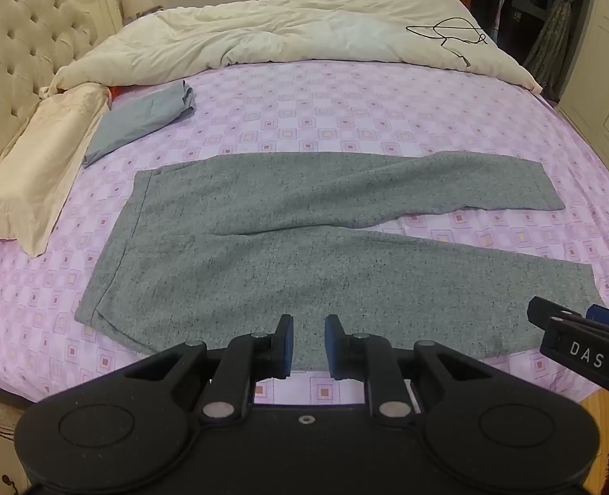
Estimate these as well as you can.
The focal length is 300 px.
how far away is the folded blue-grey garment @ x=145, y=119 from the camera in this shot
Report lengths in mm. Answer: 597
Please tell me the depth of pixel x=429, y=278 as seen from the camera. Report lengths in mm. Answer: 354
Next: the pink checked sheet @ x=345, y=111 or the rumpled cream duvet @ x=285, y=31, which is closer to the camera? Answer: pink checked sheet
what is distance of the waistband @ x=113, y=247 to the camera
Report lengths in mm. Answer: 399
